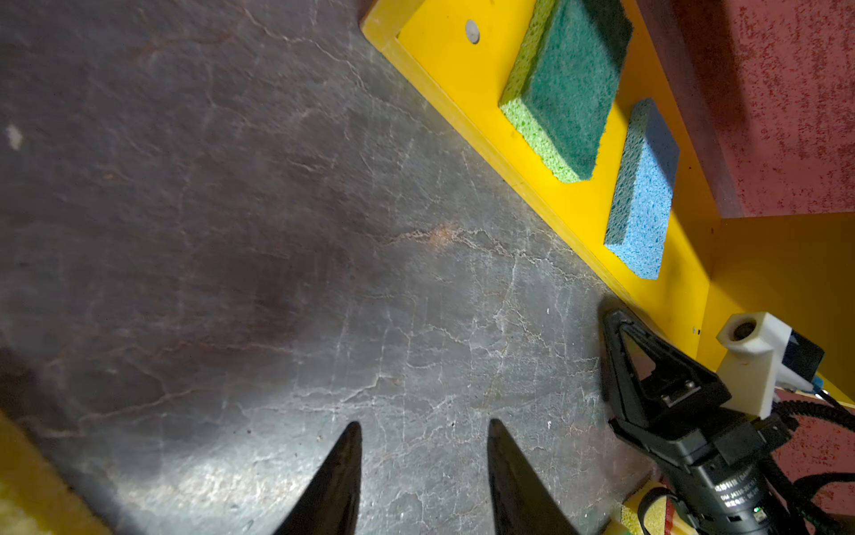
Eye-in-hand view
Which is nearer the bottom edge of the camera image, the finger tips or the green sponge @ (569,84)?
the finger tips
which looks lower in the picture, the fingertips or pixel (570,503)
pixel (570,503)
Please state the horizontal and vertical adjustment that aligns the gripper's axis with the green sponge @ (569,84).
right by 3.2 in / up by 3.8 in
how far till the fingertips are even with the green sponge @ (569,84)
5.0 in
